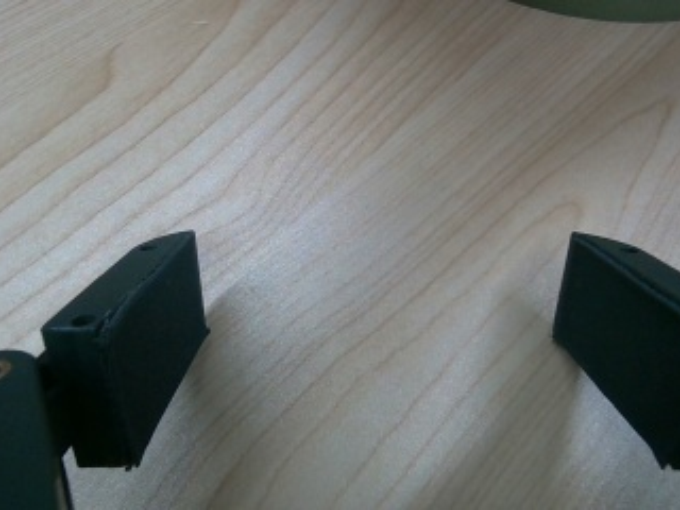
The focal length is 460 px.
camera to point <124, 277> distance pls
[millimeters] 72
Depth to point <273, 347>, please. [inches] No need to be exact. 4
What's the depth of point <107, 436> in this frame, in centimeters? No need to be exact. 6
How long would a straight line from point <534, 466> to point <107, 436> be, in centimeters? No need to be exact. 8
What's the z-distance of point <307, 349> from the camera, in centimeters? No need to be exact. 10
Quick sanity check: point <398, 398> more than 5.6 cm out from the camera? Yes.
